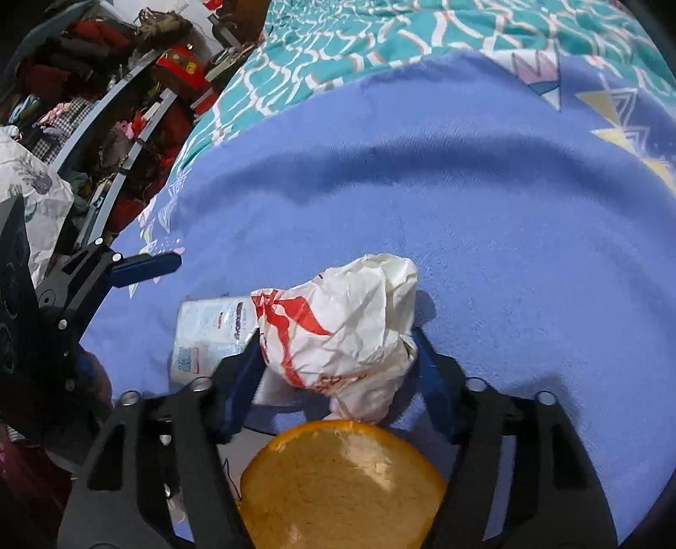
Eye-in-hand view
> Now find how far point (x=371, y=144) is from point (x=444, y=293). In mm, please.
Approximately 109 millimeters.
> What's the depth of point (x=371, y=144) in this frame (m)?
About 0.161 meters from the camera.
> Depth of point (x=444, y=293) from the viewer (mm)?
About 123 millimeters from the camera.
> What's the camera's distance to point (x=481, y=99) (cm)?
Roughly 13.7 centimeters.
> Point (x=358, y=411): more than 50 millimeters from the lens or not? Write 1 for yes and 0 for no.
1
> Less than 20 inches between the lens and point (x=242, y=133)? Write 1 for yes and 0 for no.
1
